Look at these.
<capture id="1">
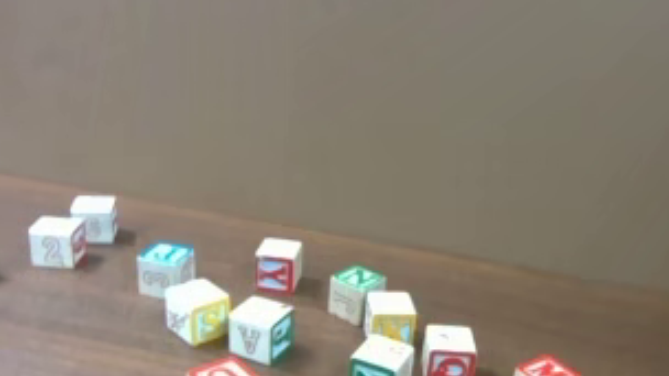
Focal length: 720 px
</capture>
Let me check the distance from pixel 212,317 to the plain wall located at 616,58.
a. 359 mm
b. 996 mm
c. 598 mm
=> a
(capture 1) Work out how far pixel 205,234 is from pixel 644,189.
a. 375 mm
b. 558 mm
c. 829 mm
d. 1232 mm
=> a
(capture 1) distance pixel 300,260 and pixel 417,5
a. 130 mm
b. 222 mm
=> b
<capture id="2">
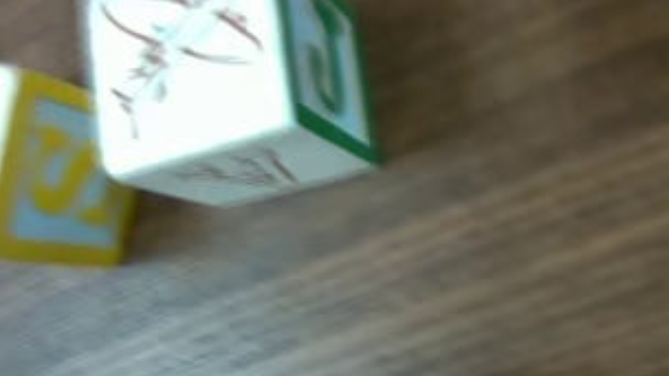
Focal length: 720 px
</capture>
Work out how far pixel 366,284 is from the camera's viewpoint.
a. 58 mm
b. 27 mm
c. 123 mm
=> c
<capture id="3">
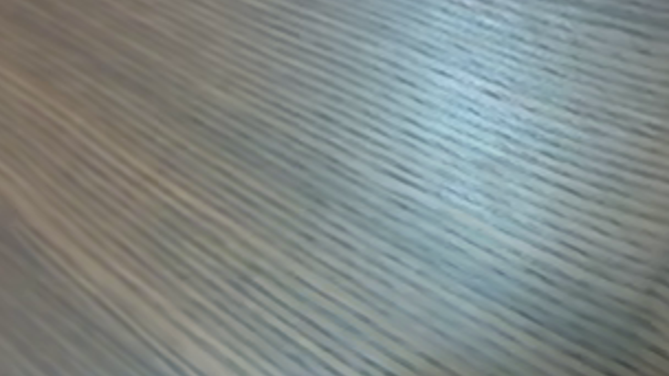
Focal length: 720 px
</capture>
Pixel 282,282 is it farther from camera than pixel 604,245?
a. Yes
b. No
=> a
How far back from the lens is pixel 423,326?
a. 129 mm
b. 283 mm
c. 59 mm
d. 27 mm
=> a
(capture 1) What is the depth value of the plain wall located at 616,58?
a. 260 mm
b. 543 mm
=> b
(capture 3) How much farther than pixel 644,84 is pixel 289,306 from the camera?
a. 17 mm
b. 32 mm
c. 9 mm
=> b
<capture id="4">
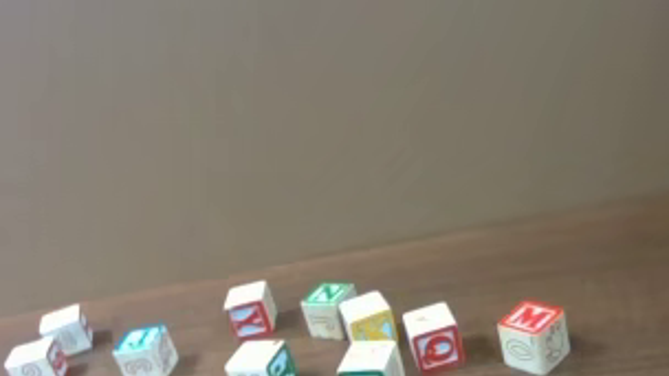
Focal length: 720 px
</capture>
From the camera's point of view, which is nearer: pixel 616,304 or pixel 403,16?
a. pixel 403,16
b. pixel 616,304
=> b
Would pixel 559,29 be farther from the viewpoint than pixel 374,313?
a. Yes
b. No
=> a
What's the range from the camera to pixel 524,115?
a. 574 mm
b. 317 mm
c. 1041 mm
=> a
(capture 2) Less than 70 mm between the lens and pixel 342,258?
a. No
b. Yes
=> a
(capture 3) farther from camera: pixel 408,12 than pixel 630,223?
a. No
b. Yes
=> b
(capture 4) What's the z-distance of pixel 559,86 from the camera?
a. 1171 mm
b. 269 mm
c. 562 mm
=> c
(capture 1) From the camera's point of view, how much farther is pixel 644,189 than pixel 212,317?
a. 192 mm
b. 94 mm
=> b
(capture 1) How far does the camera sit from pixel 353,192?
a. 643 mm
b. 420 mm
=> a
